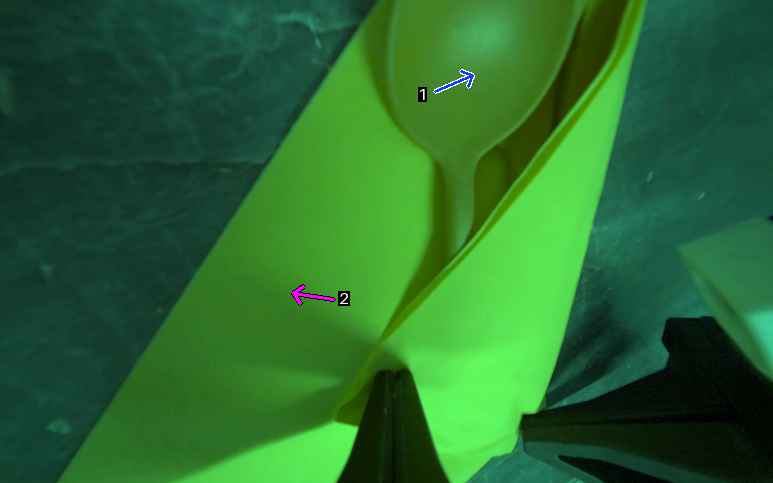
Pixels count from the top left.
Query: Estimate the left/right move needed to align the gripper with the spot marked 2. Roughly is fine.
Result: Should be 25 mm left.
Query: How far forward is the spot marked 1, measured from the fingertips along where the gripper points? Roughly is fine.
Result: I'd say 7 mm.
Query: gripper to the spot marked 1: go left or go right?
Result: My answer: right.
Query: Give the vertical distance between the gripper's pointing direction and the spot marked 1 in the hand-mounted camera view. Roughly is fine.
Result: Target offset 90 mm up.
